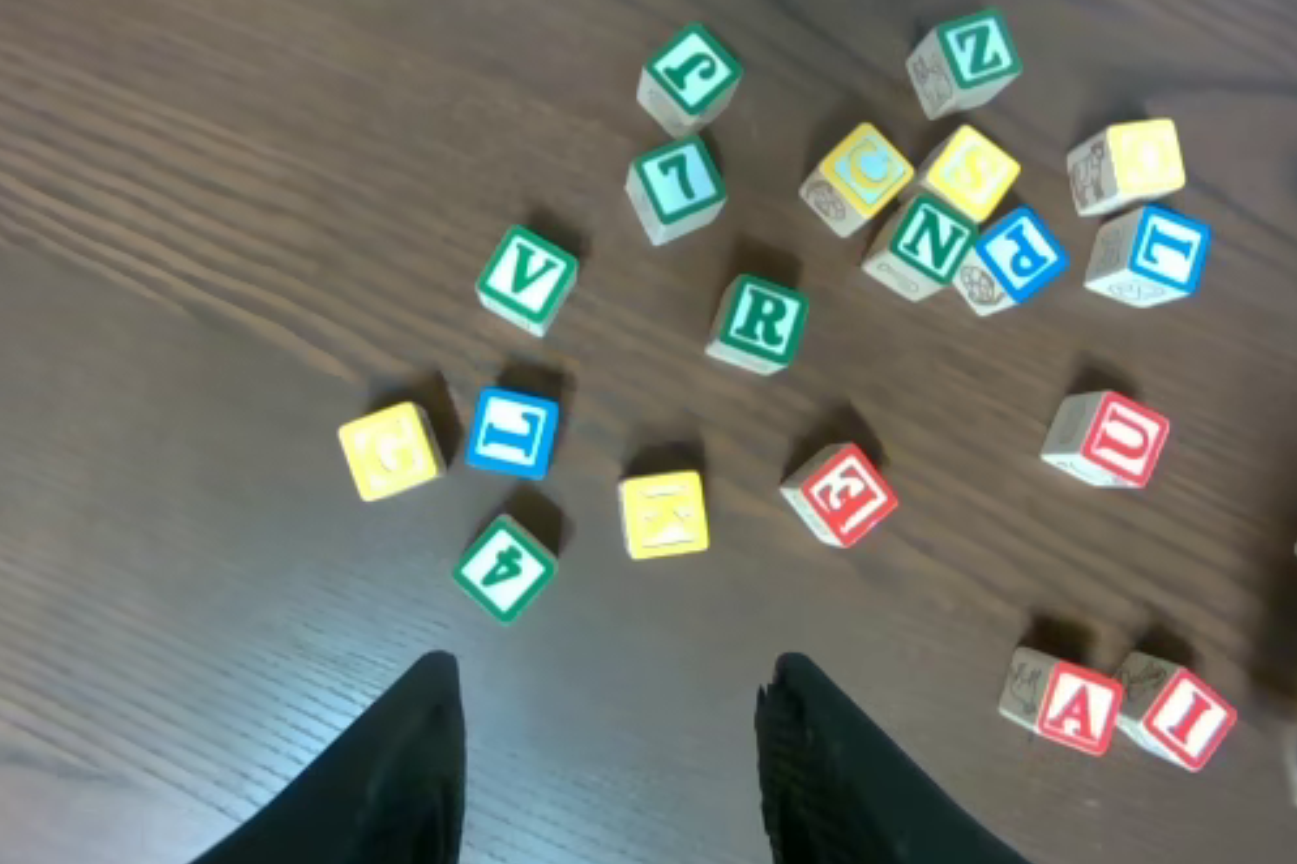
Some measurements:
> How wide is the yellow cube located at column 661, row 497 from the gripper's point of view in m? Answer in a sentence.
The yellow cube located at column 661, row 497 is roughly 0.030 m across.
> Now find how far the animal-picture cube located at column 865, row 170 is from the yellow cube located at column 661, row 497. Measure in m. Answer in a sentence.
Going straight from the yellow cube located at column 661, row 497 to the animal-picture cube located at column 865, row 170 covers 0.154 m.
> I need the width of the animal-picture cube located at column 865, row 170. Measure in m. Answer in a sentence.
The physical width of the animal-picture cube located at column 865, row 170 comes out to 0.040 m.
